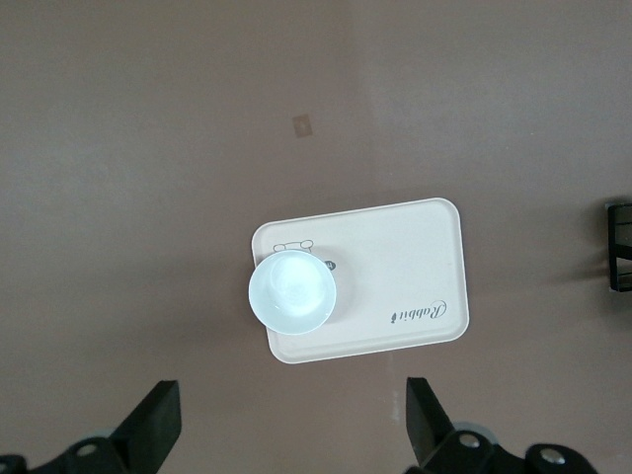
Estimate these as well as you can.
Lateral shift needed to align the end effector with the tray seen at <393, 257>? Report lengths in cm.
Answer:
right: 12.0 centimetres
Hey, is the hand aimed at the white bowl seen at <292, 285> to within about 3.3 centimetres?
Answer:
no
What is the forward (approach-axis) distance from the jaw tips to the white bowl seen at <292, 285>? Report lengths in cm.
Answer:
around 39.4 centimetres
How far away along the pointing direction is the tray seen at <393, 257> from the gripper fingertips? Report lengths in cm.
Answer:
around 40.7 centimetres
